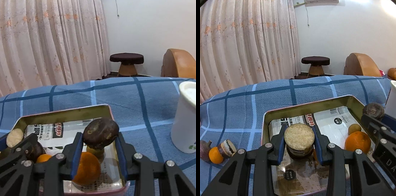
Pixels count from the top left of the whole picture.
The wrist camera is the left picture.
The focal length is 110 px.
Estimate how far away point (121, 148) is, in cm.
8.7
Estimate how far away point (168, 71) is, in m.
1.17
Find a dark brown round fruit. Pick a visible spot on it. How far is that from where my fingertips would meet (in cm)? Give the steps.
Where the fingertips would meet: at (98, 138), depth: about 12.9 cm
Dark brown round fruit: at (100, 133), depth: about 10.5 cm
Forward = object depth - fingertip depth = 10.5 - 12.9 = -2.4 cm
Right of the fingertips: about 0.2 cm
Down from the fingertips: about -1.2 cm
Straight-line distance = sqrt(forward^2 + right^2 + down^2) = sqrt((-2.4)^2 + 0.2^2 + (-1.2)^2) = 2.7 cm
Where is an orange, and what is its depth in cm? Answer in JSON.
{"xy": [87, 168], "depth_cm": 11.6}
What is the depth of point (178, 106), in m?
0.14
